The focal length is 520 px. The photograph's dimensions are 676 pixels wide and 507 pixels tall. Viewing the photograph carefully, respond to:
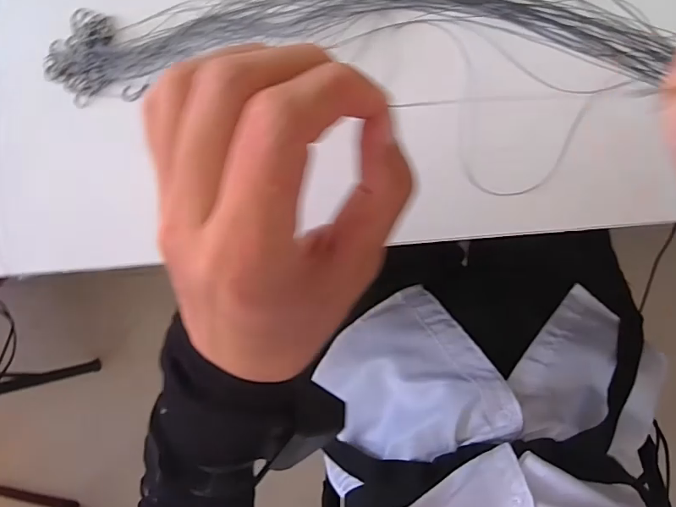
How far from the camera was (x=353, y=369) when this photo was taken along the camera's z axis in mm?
449

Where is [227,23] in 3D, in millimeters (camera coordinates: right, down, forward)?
(-59, -119, 248)

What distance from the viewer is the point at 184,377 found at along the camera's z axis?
20.5 cm

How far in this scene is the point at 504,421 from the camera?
37.1 centimetres

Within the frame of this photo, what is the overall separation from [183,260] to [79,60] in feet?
0.643

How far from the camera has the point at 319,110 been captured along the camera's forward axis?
0.132m

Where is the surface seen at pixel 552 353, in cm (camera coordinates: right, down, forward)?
(18.3, 8.7, 41.4)

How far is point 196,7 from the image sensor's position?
24.8 centimetres

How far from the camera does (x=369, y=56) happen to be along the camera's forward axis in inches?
9.63

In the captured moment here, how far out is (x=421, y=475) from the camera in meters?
0.390

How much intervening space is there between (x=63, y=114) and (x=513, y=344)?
1.247 ft

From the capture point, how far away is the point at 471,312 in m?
0.443

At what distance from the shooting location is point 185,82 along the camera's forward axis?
0.136 m

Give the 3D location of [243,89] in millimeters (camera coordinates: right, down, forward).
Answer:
(-25, -43, 130)
